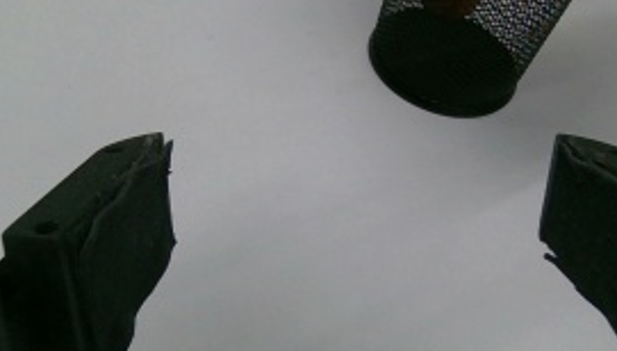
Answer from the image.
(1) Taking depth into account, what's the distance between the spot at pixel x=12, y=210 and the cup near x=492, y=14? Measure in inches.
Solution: 8.0 inches
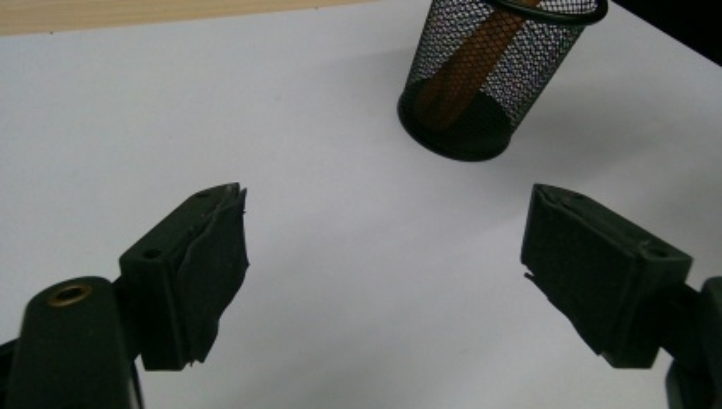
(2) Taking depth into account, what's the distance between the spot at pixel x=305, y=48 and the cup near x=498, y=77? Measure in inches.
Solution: 6.3 inches
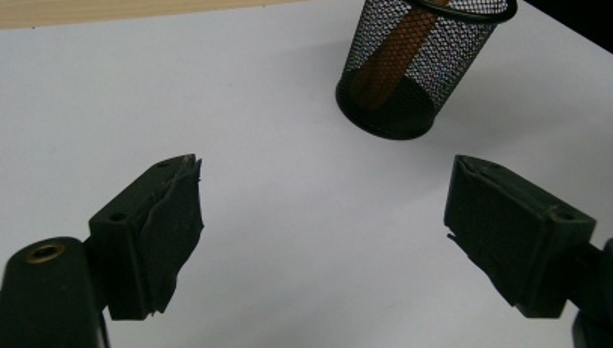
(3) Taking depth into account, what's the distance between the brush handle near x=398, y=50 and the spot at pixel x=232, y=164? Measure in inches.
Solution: 4.9 inches
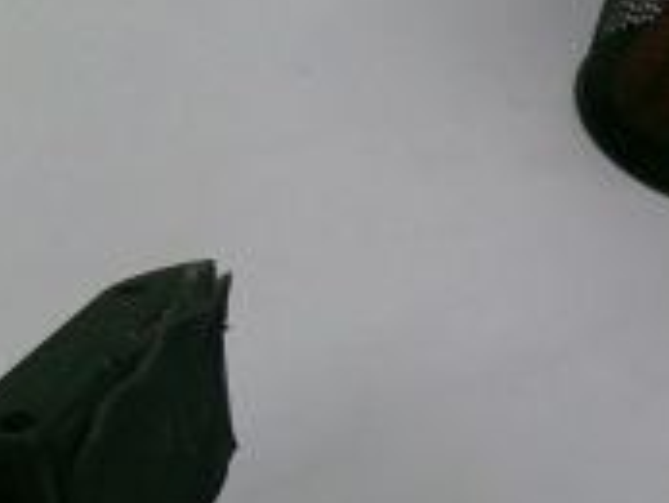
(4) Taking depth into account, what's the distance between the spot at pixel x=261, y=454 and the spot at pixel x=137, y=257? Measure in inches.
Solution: 2.4 inches
